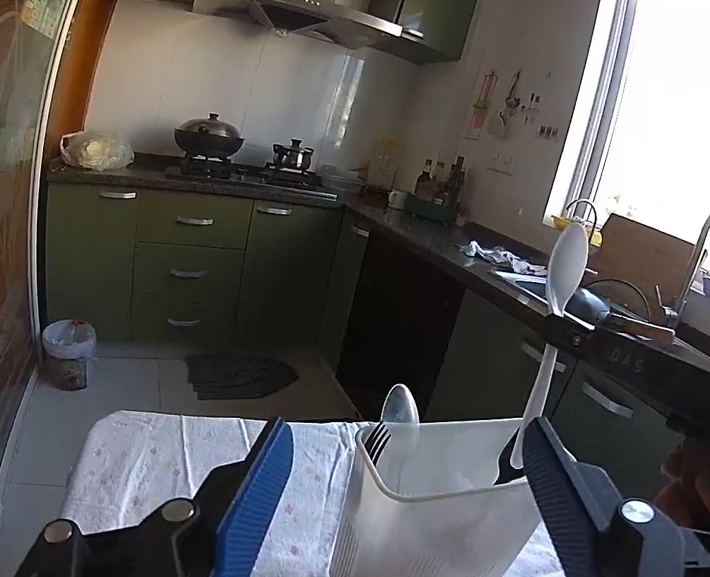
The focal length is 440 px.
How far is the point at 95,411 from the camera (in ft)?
4.534

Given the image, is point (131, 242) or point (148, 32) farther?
point (148, 32)

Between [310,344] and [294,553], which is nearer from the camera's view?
[294,553]

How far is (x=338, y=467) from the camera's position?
1.440 ft

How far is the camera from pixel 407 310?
1406 millimetres

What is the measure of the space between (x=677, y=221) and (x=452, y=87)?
136.5cm

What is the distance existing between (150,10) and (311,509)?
2.295 meters

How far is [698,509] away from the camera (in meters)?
0.125

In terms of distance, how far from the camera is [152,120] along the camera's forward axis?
1.909m

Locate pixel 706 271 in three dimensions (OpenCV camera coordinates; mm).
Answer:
(1010, -68, 961)

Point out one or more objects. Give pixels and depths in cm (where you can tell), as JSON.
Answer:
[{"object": "steel hood", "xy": [297, 3], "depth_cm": 156.8}, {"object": "stove", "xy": [246, 169]}]

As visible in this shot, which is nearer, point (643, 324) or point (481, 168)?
point (643, 324)

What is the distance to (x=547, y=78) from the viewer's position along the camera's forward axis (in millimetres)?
1582

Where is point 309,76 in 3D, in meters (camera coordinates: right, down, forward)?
(-0.268, -1.147, 2.153)

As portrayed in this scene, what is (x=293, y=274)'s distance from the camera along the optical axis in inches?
76.21

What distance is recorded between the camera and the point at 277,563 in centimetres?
30.2

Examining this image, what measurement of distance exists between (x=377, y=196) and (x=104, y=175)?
144.1cm

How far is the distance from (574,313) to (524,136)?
1021mm
